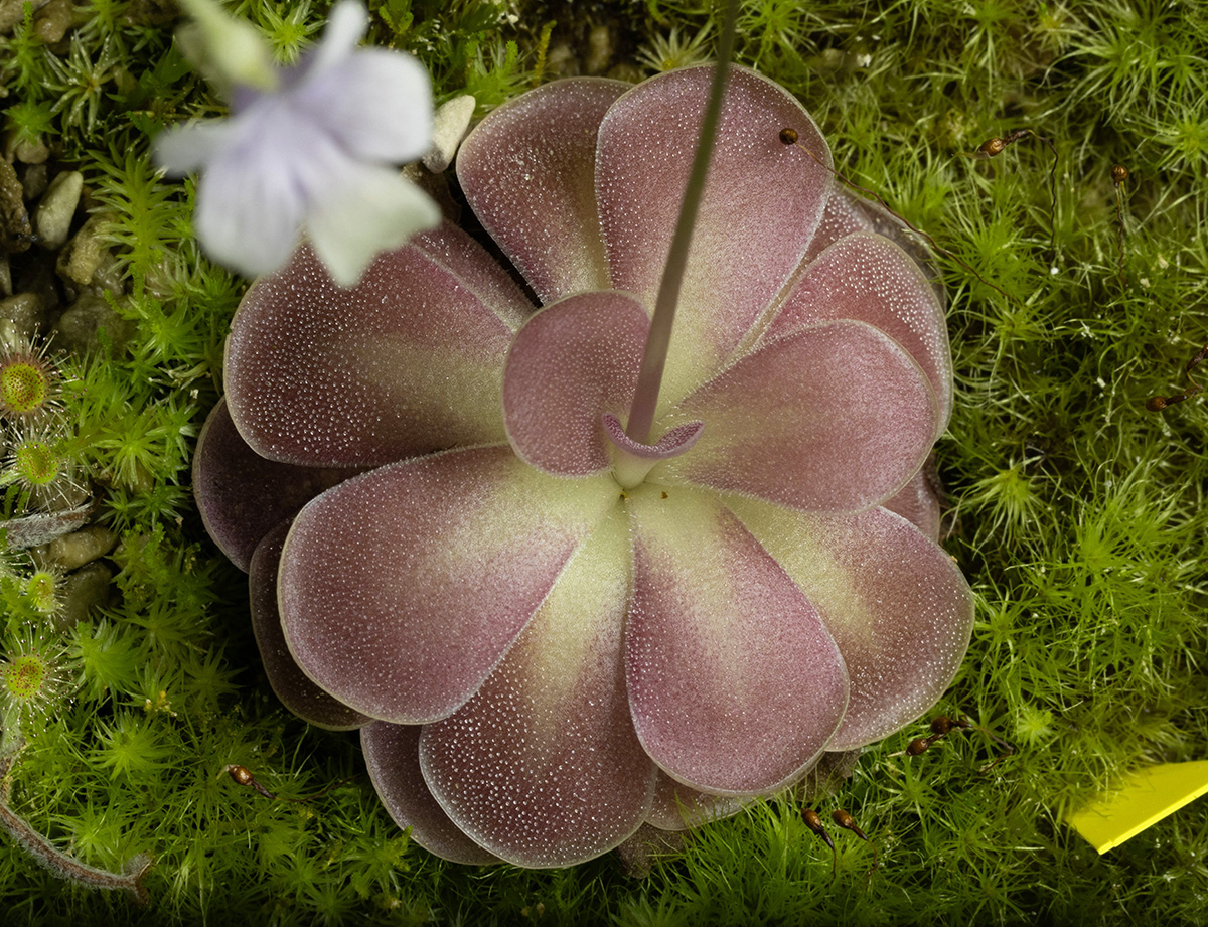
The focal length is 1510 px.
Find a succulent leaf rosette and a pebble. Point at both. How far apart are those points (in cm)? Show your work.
Succulent leaf rosette: pixel (581, 531), depth ≈ 15.6 cm
Pebble: pixel (58, 209), depth ≈ 17.0 cm
Difference in the image plane ≈ 6.9 cm
Depth difference = 17.0 - 15.6 = 1.4 cm
Straight-line distance = √(difference in the image plane² + depth difference²) = √(6.9² + 1.4²) = 7.0 cm
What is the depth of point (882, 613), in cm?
16.1
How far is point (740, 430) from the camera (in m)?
0.156
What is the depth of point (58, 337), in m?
0.170
